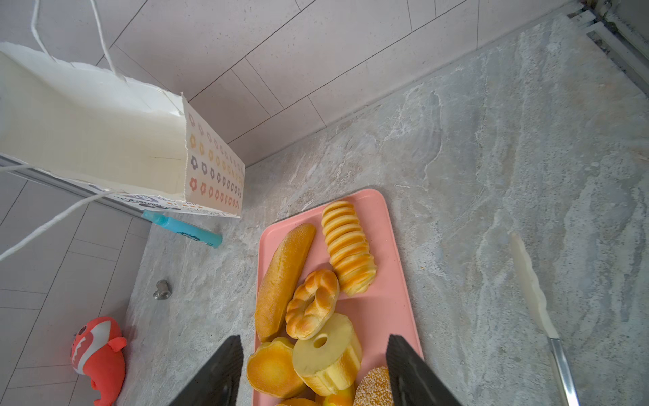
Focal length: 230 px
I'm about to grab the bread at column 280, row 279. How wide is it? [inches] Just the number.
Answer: 2.2
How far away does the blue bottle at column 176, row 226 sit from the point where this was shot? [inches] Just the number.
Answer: 19.0
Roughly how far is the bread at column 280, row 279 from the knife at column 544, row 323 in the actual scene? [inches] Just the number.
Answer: 12.2
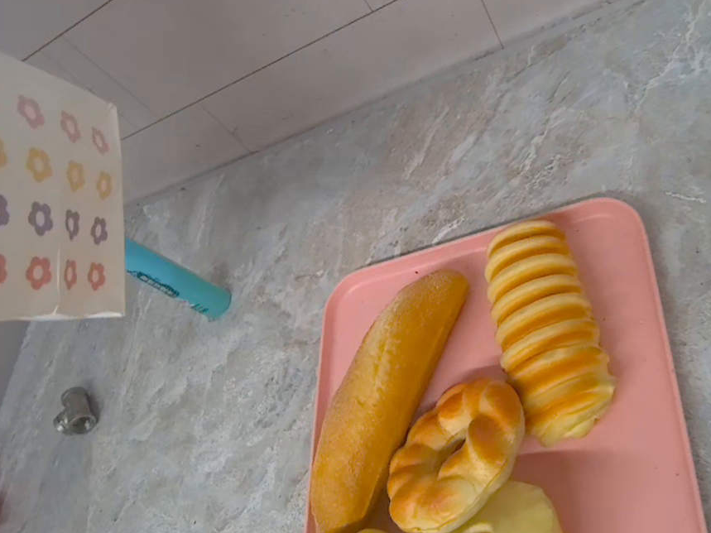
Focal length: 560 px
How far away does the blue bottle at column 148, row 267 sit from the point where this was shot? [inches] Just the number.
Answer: 19.8
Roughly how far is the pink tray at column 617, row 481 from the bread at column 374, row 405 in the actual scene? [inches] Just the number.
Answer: 6.3
